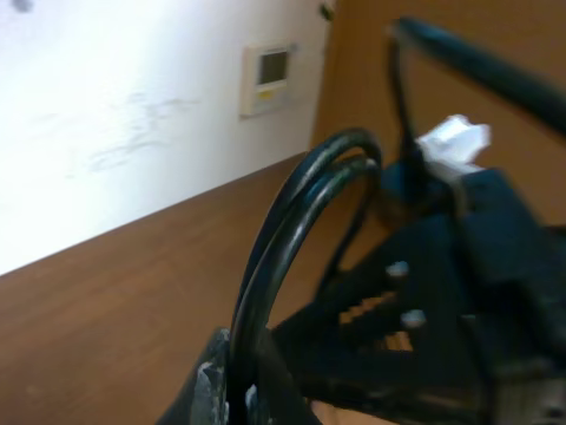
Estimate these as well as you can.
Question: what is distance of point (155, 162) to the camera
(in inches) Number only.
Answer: 24.2

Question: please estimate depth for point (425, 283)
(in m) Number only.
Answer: 0.140

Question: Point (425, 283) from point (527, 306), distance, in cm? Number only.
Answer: 3.3

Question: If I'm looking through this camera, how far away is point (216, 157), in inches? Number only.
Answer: 28.4

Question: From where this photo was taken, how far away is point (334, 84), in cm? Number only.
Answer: 85.9

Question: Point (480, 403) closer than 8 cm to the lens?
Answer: no

